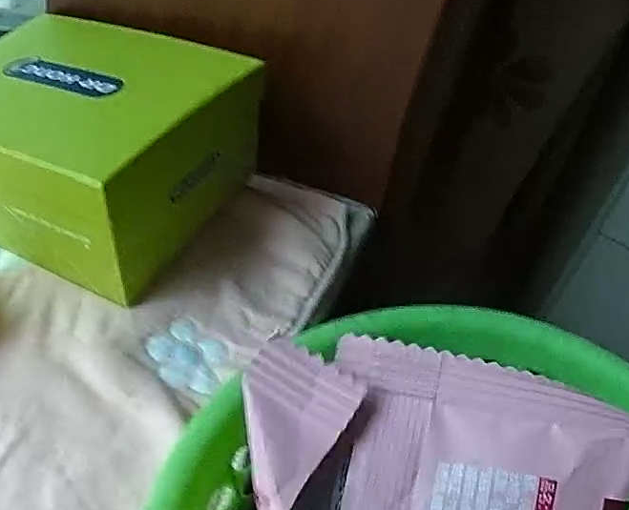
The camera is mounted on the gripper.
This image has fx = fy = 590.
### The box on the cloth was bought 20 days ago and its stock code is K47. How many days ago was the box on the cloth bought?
It was bought 20 days ago.

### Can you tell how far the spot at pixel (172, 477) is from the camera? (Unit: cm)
20.0

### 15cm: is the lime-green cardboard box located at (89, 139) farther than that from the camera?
yep

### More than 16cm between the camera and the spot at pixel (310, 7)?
yep

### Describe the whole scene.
A lime-green box with a dark label on top sits on a pale padded cloth with a light blue flower pattern. In front of it is a round bright green container holding pink packaging with zigzag edges. Behind them are a brown wooden surface and a dark area.

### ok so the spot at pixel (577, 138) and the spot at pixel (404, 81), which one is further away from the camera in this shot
spot at pixel (577, 138)

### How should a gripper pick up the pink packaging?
Pinch it gently by its sealed edge and lift it straight up.

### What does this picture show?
It shows a lime-green box on a pale cloth, next to a bright green round container with pink packaging in it.

